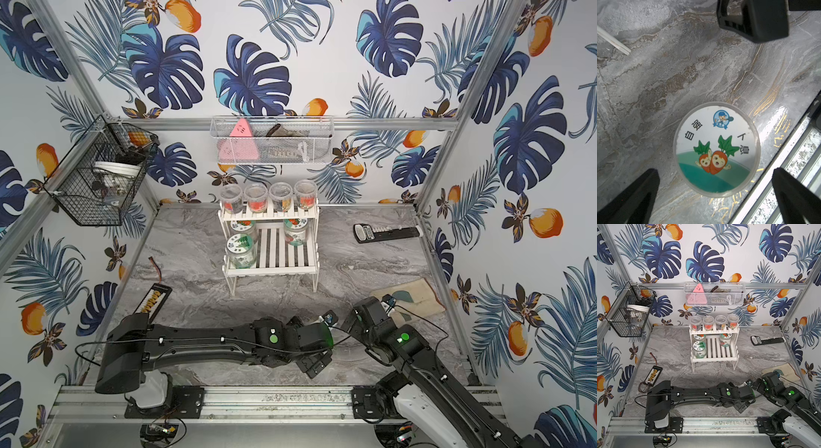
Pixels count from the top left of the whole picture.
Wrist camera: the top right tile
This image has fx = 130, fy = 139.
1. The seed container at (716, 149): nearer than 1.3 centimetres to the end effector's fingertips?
No
